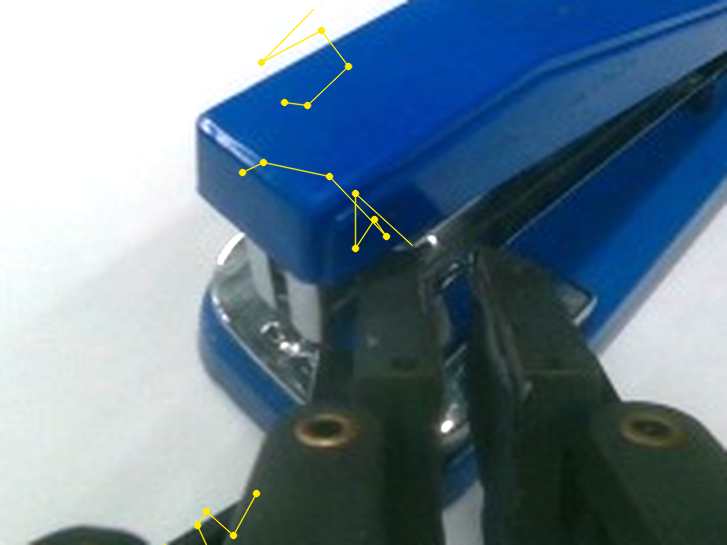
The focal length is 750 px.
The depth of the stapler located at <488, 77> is 3.7 inches.
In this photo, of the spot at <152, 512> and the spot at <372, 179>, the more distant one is the spot at <152, 512>.
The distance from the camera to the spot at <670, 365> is 5.2 inches.
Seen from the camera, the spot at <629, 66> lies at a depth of 4.2 inches.
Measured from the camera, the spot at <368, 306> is 3.2 inches away.
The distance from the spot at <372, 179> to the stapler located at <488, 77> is 0.9 inches.
